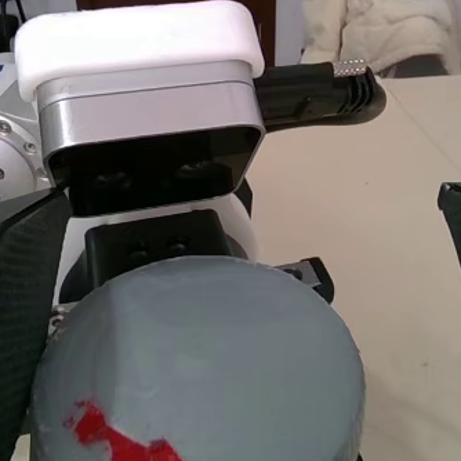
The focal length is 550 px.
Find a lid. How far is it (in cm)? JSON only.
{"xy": [198, 356], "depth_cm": 7.5}
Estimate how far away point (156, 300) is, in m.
0.082
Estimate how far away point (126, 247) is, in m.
0.118
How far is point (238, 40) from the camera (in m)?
0.101
